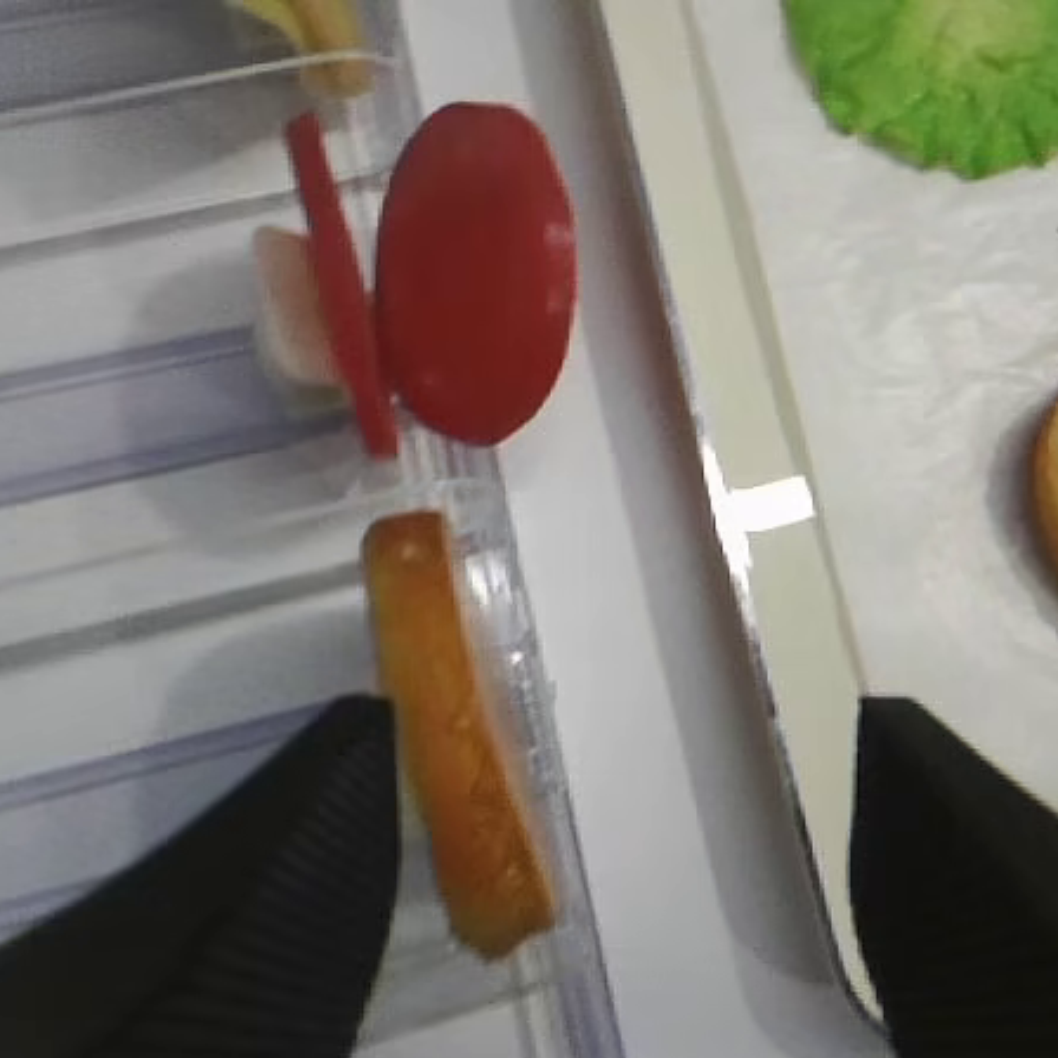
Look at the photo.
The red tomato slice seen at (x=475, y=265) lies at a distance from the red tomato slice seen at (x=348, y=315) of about 38 millimetres.
